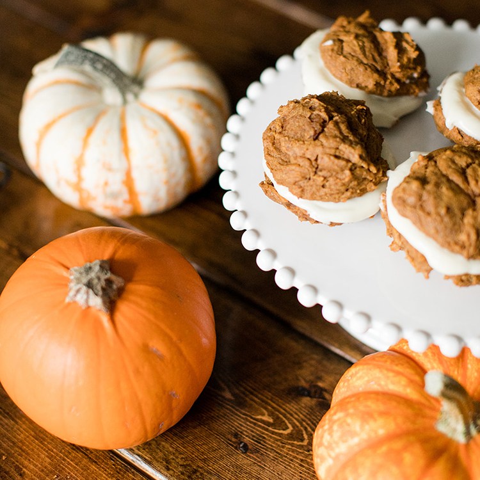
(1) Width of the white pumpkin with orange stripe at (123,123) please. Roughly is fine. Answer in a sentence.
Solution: Side to side, the width of the white pumpkin with orange stripe at (123,123) is about 115 millimeters.
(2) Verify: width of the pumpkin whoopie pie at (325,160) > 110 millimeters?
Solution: no
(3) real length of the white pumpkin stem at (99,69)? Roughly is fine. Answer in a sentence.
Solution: The longest visible dimension of the white pumpkin stem at (99,69) is 47 millimeters.
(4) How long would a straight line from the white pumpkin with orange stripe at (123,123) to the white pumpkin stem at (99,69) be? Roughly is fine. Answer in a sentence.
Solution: The distance separating the white pumpkin with orange stripe at (123,123) and the white pumpkin stem at (99,69) is roughly 31 millimeters.
